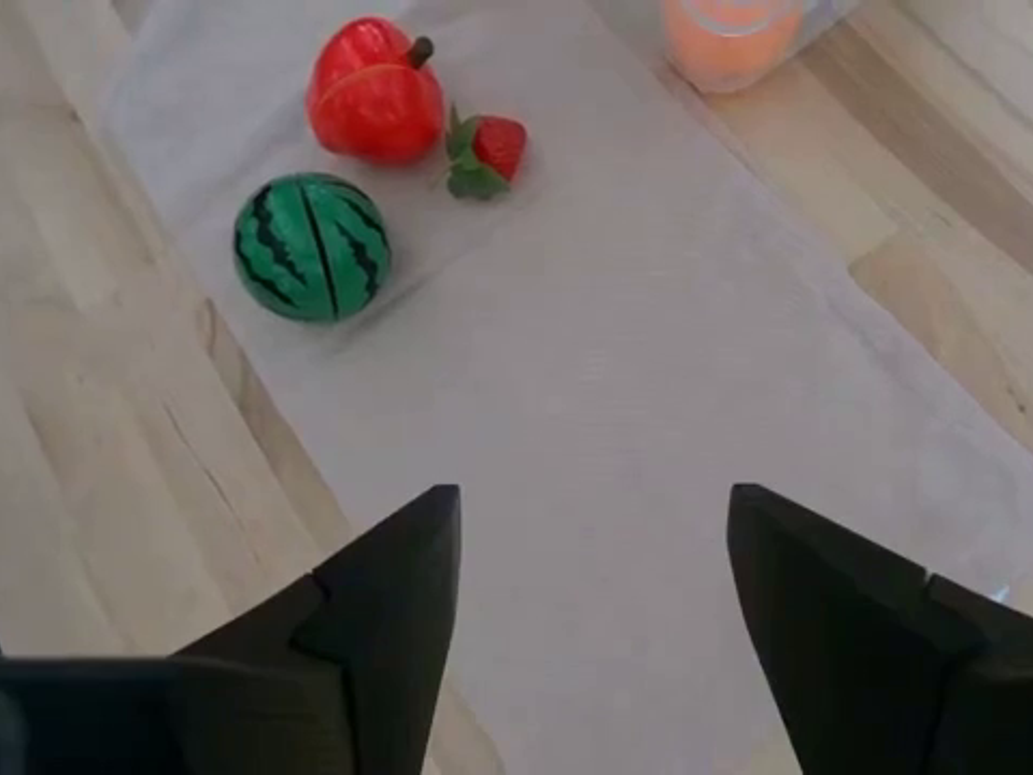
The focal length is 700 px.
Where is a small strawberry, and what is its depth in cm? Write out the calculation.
Pixel: (485, 143)
Endpoints: (477, 197), (490, 117)
Apparent size = √((490 − 477)² + (197 − 117)²) = 81 px
Actual size ≈ 3.4 cm
Depth = focal length × actual size / apparent size = 700 × 3.4 / 81 = 29.4 cm
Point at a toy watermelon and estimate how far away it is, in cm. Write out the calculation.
Pixel: (313, 255)
Endpoints: (235, 246), (388, 246)
Apparent size = 388 − 235 = 153 px
Actual size ≈ 5.8 cm
Depth = focal length × actual size / apparent size = 700 × 5.8 / 153 = 26.5 cm
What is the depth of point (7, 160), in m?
0.37
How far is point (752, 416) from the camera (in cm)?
28.3
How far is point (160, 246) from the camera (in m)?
0.34
